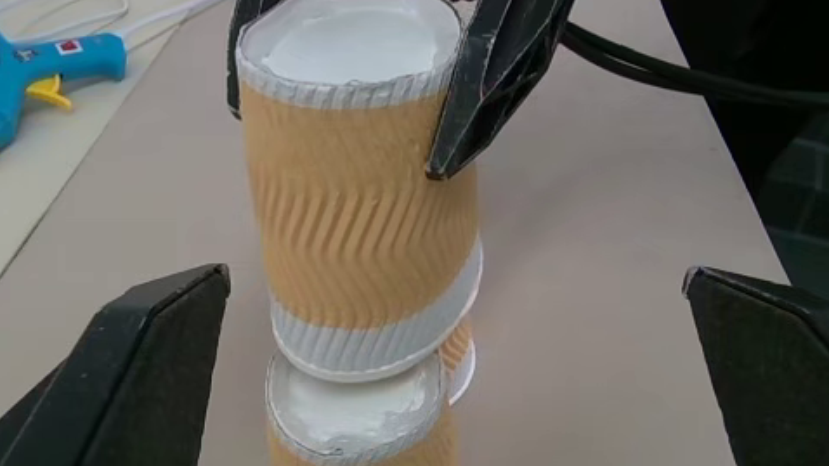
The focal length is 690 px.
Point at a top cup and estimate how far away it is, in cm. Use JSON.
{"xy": [358, 182], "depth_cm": 14.2}
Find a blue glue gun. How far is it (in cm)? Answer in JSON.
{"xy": [9, 64], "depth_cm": 44.0}
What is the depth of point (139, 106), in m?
0.457
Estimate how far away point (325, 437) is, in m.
0.172
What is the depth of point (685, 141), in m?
0.414
